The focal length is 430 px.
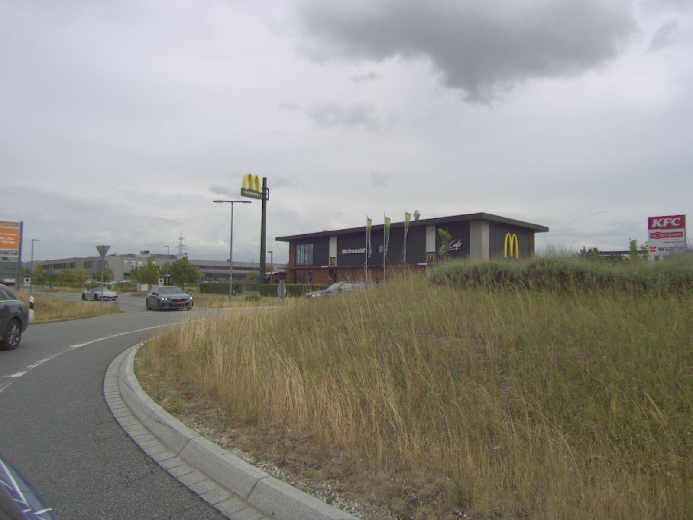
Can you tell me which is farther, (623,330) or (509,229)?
(509,229)

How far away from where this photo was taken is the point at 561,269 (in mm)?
8873

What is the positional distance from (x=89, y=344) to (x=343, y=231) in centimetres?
5360

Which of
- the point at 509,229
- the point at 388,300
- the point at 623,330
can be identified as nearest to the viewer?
the point at 623,330

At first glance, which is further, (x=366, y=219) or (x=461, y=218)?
(x=366, y=219)

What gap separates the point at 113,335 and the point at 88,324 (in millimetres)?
4829

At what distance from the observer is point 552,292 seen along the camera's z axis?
866 centimetres

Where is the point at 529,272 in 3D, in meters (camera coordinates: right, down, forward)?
(4.33, 0.28, 10.18)

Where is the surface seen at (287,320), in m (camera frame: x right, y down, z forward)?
(-1.44, 1.44, 10.66)

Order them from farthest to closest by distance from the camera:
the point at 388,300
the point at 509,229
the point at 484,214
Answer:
the point at 509,229 → the point at 484,214 → the point at 388,300

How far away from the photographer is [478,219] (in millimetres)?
46732

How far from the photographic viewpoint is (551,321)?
22.0ft

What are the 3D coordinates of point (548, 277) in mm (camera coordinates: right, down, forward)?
(4228, 343, 8995)

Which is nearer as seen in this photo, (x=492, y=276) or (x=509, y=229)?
(x=492, y=276)

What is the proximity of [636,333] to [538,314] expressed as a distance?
1.38 meters

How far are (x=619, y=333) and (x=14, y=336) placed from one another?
447 inches

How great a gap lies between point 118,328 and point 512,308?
39.8 ft

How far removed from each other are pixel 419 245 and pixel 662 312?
159 feet

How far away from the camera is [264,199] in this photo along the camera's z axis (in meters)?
77.5

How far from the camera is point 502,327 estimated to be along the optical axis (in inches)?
256

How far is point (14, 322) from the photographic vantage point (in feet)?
30.5

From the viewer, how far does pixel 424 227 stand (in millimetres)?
54301

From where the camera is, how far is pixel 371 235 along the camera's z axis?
57.1 meters
